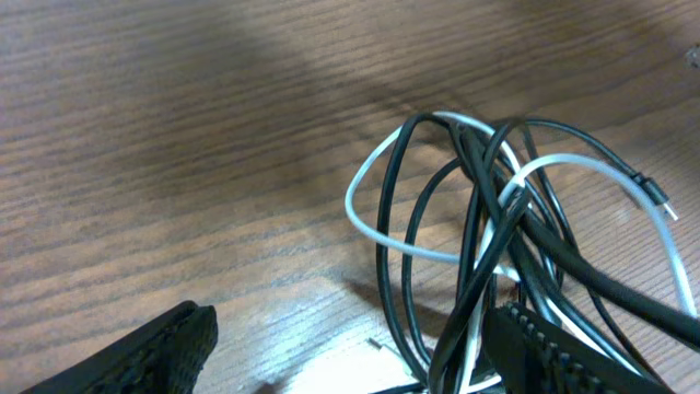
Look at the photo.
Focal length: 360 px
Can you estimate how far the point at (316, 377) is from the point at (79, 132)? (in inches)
approximately 6.9 inches
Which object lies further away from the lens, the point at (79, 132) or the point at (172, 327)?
the point at (79, 132)
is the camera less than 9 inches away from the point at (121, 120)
yes
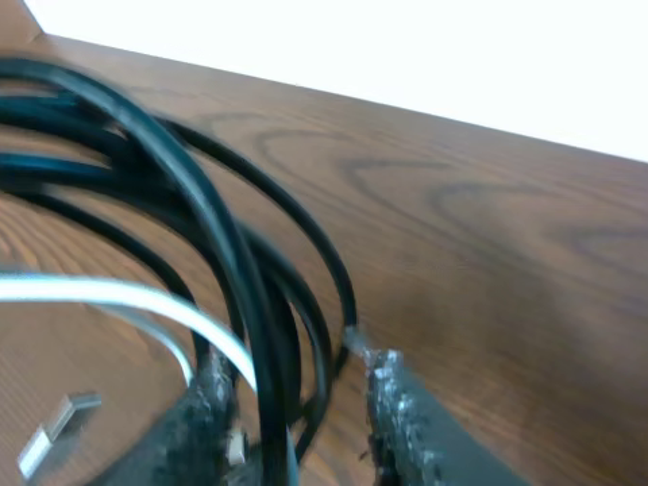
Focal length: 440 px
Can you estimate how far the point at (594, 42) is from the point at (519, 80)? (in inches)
approximately 2.4 inches
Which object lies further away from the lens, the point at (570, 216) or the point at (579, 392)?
the point at (570, 216)
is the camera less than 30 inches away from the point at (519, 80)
yes
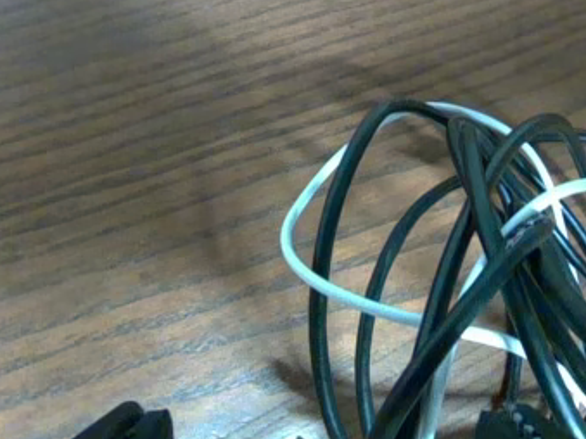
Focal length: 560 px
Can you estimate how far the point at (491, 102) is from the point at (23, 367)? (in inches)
approximately 7.7 inches
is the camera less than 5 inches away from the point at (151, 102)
no
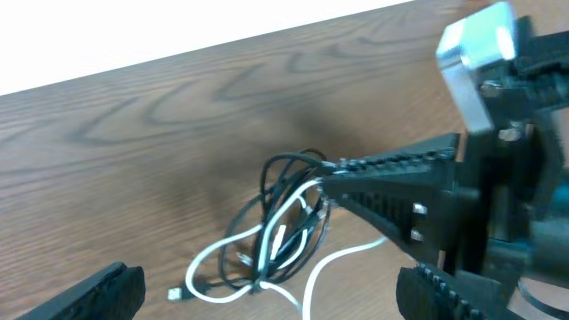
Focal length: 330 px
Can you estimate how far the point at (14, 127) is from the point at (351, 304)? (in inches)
approximately 18.5 inches
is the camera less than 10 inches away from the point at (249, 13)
no
